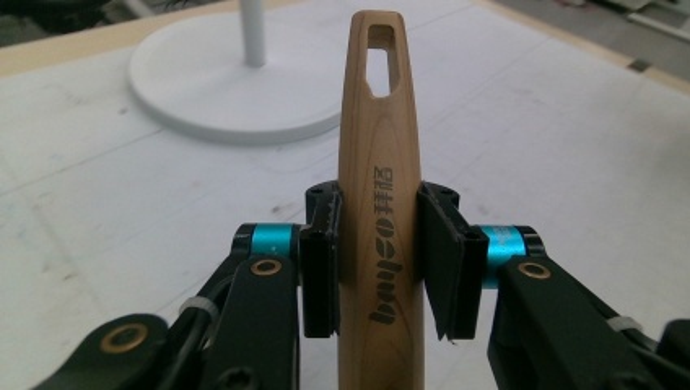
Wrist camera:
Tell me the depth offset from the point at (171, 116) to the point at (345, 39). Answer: 14.0 centimeters
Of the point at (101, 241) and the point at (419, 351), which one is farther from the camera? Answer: The point at (101, 241)
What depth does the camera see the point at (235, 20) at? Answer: 38.1 centimeters
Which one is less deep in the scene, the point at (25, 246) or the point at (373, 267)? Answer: The point at (373, 267)
